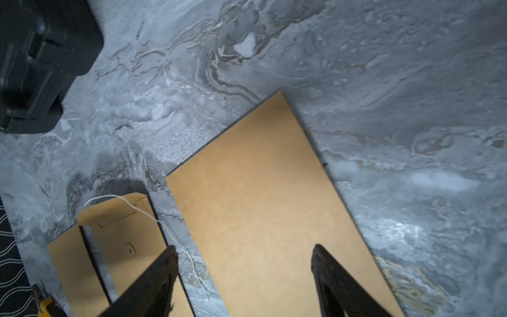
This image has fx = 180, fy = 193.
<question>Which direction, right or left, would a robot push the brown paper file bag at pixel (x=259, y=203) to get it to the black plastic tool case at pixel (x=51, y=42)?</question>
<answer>Left</answer>
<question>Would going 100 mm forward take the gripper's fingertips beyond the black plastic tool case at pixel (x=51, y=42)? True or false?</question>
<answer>False</answer>
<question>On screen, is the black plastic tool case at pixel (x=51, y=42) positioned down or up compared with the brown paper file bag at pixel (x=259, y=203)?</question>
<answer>Up</answer>
